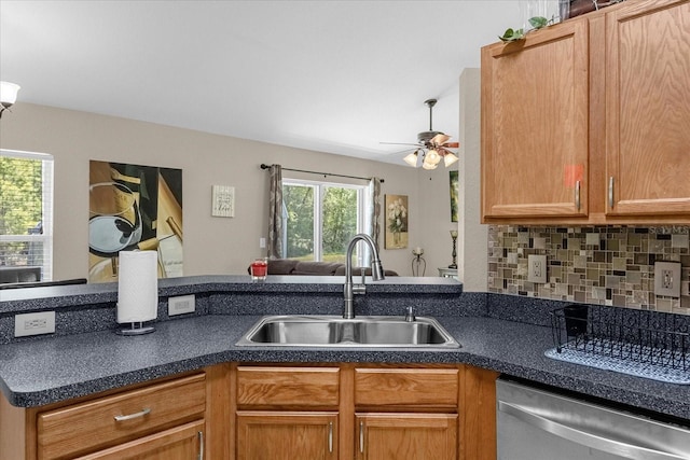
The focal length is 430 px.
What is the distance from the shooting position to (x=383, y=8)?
2.62 meters

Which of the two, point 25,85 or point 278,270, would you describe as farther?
point 278,270

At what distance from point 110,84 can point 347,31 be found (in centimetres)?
205

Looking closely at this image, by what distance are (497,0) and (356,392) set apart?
7.68ft

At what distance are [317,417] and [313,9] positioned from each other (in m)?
2.29

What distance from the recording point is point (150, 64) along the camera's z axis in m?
3.25

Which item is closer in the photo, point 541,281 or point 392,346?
point 392,346

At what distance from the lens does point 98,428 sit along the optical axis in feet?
3.87

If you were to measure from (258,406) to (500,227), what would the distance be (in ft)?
4.28

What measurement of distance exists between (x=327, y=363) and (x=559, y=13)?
1524 mm

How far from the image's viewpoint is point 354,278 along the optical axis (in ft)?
7.20

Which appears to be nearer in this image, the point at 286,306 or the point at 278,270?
the point at 286,306

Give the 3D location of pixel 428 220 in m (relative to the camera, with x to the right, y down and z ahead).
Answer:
(1.41, -0.16, 7.32)

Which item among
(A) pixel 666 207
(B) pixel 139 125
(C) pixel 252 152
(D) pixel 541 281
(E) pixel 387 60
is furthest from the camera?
(C) pixel 252 152

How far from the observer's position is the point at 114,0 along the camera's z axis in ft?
8.10

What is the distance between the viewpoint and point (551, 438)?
126 cm

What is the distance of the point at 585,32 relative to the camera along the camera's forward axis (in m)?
1.47

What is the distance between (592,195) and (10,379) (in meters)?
1.83

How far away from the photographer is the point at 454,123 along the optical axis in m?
4.96

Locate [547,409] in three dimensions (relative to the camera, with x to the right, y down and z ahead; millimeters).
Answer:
(594, 529, 1271)

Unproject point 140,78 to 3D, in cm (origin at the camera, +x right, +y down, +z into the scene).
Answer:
(-164, -122, 347)

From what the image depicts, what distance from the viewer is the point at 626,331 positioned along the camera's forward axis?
1618 mm

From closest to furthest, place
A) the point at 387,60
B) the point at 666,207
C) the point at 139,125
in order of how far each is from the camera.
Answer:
1. the point at 666,207
2. the point at 387,60
3. the point at 139,125
